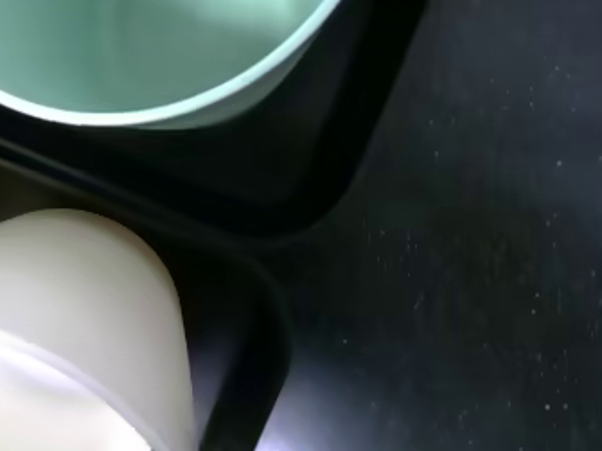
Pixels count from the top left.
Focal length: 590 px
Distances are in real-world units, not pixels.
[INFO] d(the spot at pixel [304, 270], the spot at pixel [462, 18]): 7.5 centimetres
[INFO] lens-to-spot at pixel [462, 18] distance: 16.1 centimetres
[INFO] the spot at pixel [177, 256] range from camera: 16.2 centimetres
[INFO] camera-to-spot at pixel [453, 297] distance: 16.7 centimetres
